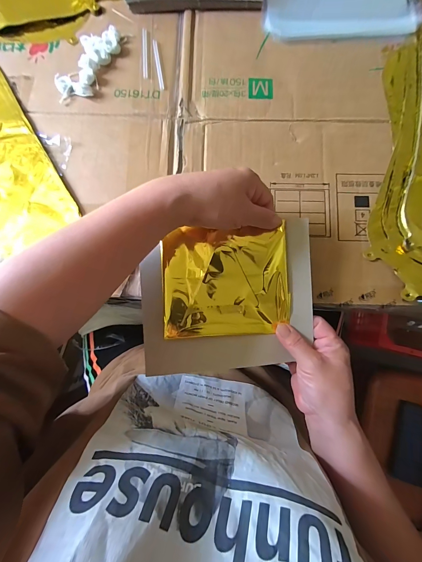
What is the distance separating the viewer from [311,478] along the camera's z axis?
0.741 feet

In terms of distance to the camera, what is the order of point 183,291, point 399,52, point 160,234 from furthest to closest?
point 399,52 → point 183,291 → point 160,234

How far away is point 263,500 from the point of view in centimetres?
18.9

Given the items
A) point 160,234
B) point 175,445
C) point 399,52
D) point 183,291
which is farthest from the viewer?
point 399,52

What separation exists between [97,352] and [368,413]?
0.63m

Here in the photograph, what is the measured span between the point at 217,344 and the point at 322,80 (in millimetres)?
390

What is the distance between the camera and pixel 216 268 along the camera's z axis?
0.30m

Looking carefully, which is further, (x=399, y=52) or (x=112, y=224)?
(x=399, y=52)

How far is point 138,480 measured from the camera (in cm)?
17.3

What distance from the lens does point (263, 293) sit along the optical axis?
302 millimetres

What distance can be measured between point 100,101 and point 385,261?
0.44 meters

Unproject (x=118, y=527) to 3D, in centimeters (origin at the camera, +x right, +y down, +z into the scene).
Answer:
(-5.3, 14.0, 15.0)

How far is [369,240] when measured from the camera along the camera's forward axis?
335mm

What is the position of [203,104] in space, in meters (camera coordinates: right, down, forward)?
(-0.010, -0.246, 0.369)

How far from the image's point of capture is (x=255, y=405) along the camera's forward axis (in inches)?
13.50

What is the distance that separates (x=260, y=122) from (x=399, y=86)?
0.20m

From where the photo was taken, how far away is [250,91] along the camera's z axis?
370 mm

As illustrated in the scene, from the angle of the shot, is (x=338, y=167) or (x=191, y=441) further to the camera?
(x=338, y=167)

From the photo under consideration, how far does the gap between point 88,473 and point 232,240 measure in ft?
0.78

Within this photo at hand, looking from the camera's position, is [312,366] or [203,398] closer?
[312,366]

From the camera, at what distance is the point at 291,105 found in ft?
1.19

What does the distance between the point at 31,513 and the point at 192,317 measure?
0.19m

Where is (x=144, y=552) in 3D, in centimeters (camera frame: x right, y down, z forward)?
(-3.7, 15.1, 14.7)
